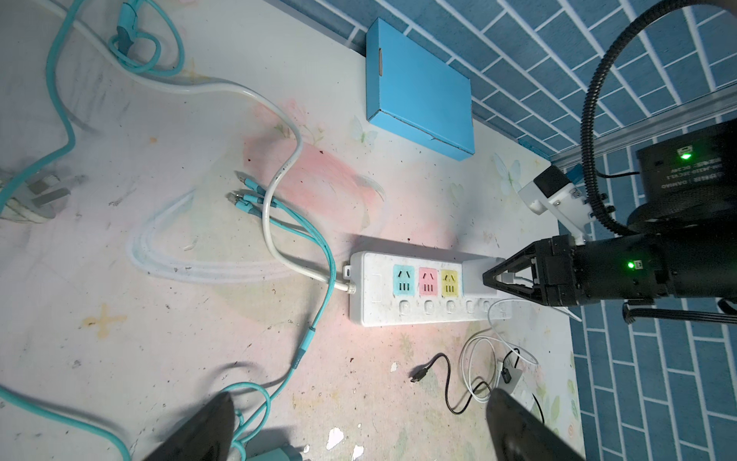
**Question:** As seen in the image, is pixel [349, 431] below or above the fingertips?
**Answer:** In the image, pixel [349, 431] is below the fingertips.

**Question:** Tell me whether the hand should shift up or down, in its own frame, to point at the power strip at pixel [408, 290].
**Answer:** The gripper should go down.

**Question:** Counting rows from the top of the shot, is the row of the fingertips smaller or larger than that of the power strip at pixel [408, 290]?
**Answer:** The row number is larger for the fingertips.

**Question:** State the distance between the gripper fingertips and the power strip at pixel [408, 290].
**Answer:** My estimate: 22.4cm.

